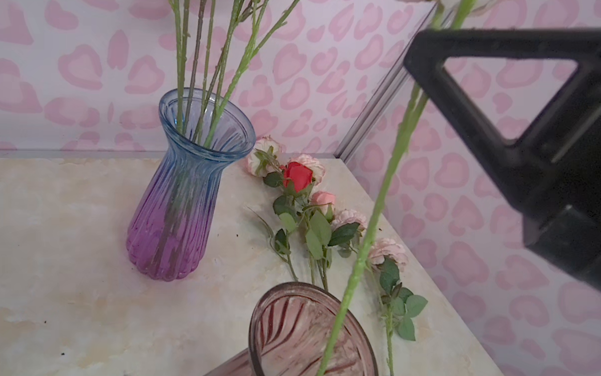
ok so pixel (88, 374) and pixel (550, 149), which one is further away from the camera in this shot
Reply in plain English. Answer: Farther: pixel (88, 374)
By how much does the camera's distance to pixel (327, 233) exceed its distance to pixel (121, 46)? Measure in millimeters. Reply in plain English. Answer: Pixel (327, 233) is 163 mm farther back.
What's the range from the camera to pixel (343, 309)? Measure in millimeters. Reply in plain English. Answer: 240 mm or so.
How far is pixel (378, 265) from where the picture was taken? Measure in millimeters. Reply in plain English. Answer: Roughly 647 mm.
Say the depth of pixel (573, 16). Measure in millimeters. Reply in plain English. Answer: 630 mm, roughly.
